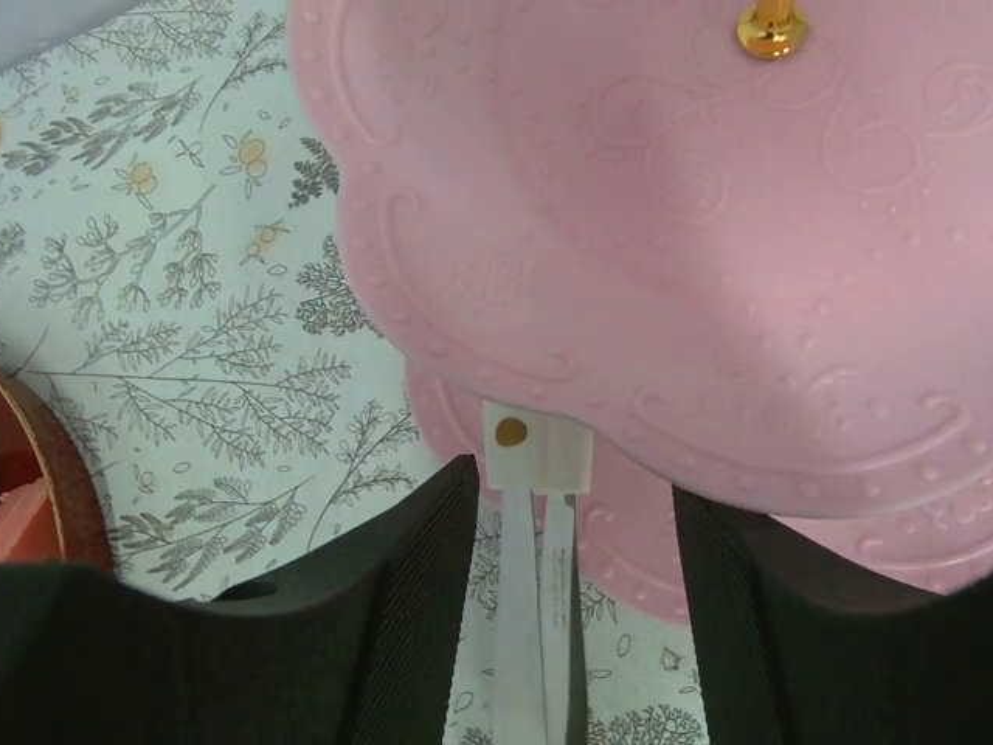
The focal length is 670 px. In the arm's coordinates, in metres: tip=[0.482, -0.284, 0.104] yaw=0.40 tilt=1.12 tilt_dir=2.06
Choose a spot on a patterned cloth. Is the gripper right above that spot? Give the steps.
Patterned cloth: at (134, 272)
Where the gripper would land: (578, 463)
Offset right in the image ≈ -0.220 m
Offset up in the image ≈ 0.098 m
Image right, in the arm's axes = (cos(yaw), sin(yaw)) = (cos(0.40), sin(0.40)) = (0.921, 0.389)
Image up, in the arm's axes = (-sin(yaw), cos(yaw)) = (-0.389, 0.921)
Move = offset right · image right + offset up · image up = -0.220 · (0.921, 0.389) + 0.098 · (-0.389, 0.921) = (-0.241, 0.005) m
Target = tip + move = (0.482, -0.284) + (-0.241, 0.005) = (0.241, -0.279) m
Length of the move = √((-0.241)² + 0.005²) = 0.241 m
Lined up (within 0.02 m)? 0.241 ≥ 0.02, so no
